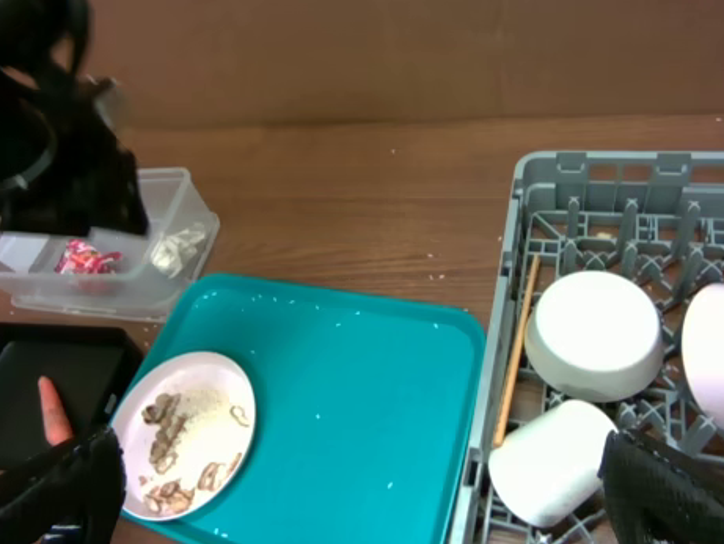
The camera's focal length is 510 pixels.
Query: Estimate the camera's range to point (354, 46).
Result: 0.715 metres
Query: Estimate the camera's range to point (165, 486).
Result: 0.542 metres
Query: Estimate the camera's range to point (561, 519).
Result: 0.426 metres
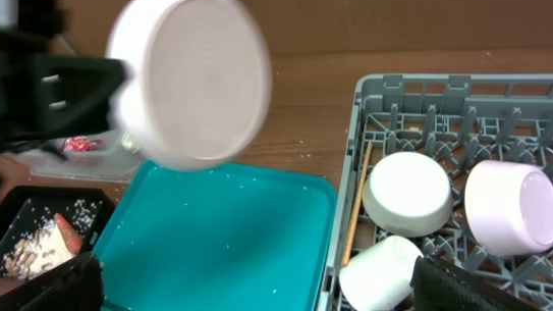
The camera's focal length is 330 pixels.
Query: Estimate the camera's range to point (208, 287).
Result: 0.515 metres
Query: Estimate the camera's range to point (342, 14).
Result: 0.676 metres
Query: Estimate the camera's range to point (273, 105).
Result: 0.710 metres
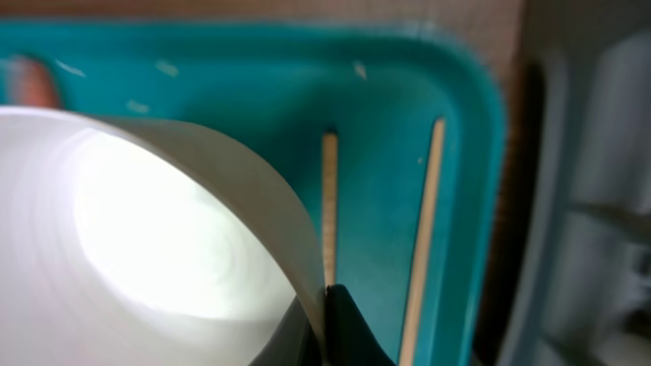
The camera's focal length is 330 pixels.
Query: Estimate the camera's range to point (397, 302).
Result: 0.178 metres
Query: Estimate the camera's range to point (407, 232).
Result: 0.167 metres
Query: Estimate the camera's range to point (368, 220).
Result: 0.167 metres
